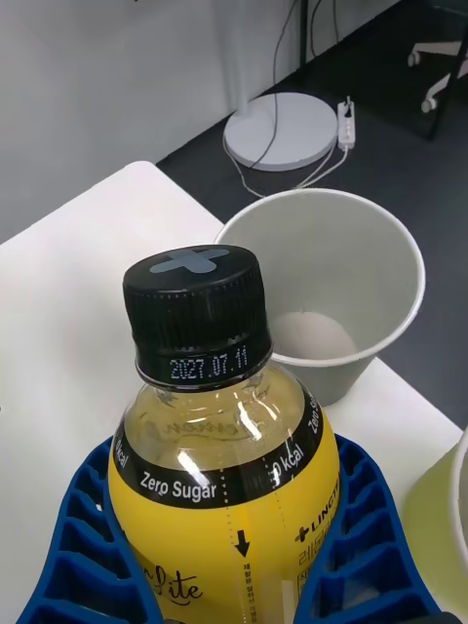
Depth estimate for the bottle located at (209, 430), please. Measure in feet. 0.3
Depth estimate for the gray bin located at (336, 282), please. Measure in feet. 1.7
Depth estimate for the point at (23, 151), please. Measure in feet. 4.7
